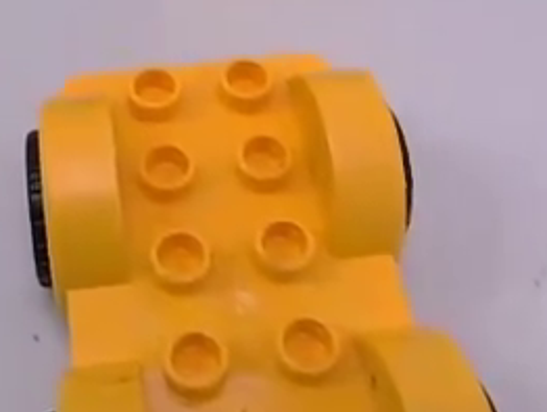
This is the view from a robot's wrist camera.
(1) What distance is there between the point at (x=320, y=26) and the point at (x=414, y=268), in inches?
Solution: 2.4
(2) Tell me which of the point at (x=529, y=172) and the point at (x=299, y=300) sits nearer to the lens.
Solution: point at (x=299, y=300)
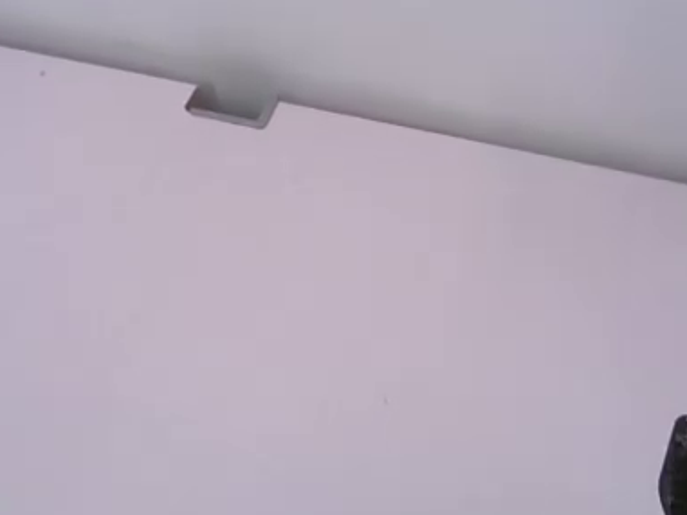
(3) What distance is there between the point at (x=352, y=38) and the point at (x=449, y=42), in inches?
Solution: 2.7
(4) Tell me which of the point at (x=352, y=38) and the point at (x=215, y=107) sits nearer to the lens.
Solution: point at (x=352, y=38)
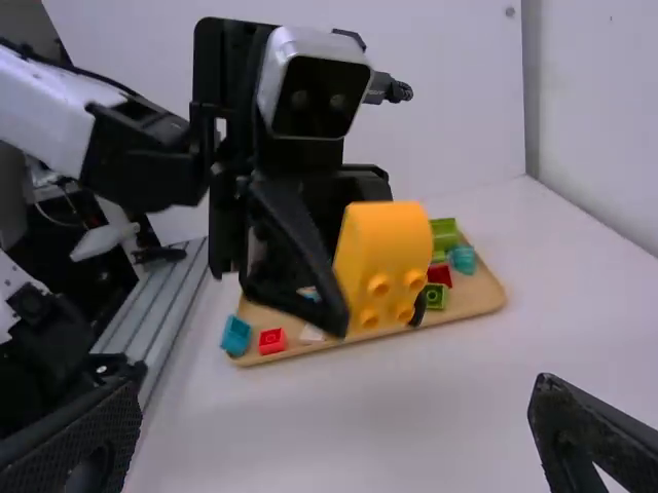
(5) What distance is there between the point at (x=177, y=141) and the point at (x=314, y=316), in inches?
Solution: 6.2
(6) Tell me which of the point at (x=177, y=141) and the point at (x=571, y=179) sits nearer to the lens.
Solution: point at (x=177, y=141)
